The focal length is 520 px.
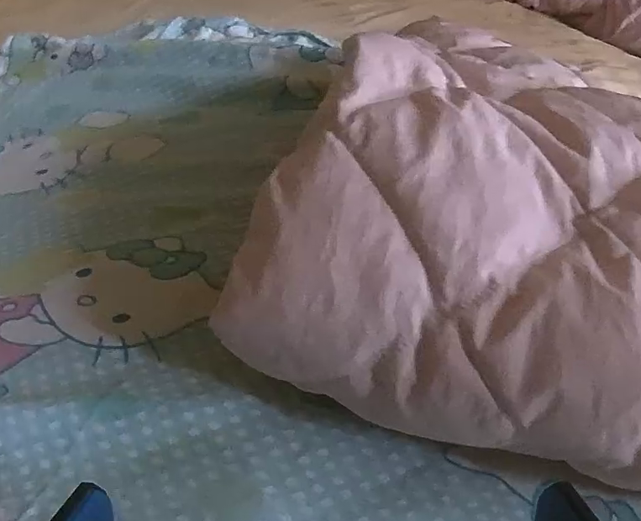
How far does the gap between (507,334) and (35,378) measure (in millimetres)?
157

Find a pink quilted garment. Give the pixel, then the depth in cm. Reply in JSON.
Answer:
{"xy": [591, 309], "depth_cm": 13.3}

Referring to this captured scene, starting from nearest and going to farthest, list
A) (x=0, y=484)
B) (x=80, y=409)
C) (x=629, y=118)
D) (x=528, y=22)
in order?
(x=0, y=484) → (x=80, y=409) → (x=629, y=118) → (x=528, y=22)

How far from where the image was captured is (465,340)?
0.14 metres

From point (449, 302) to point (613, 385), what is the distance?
0.05 meters

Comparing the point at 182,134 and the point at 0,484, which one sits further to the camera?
the point at 182,134

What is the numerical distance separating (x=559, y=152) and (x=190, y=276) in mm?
154

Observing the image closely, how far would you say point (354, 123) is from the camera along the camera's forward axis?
6.34 inches

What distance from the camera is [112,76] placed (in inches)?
14.15

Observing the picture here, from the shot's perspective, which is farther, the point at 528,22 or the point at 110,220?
the point at 528,22

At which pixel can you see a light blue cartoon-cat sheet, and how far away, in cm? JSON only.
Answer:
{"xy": [53, 402], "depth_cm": 15.6}

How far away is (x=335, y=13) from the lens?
639mm

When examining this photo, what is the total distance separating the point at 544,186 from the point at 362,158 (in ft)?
0.20

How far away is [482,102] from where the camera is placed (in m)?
0.18

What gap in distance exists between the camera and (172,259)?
222 millimetres

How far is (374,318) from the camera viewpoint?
0.14m

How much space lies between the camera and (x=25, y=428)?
14.6cm

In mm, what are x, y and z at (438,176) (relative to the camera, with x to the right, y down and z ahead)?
(35, -26, 151)

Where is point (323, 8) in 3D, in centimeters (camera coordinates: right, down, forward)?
(0.5, -35.0, 65.7)
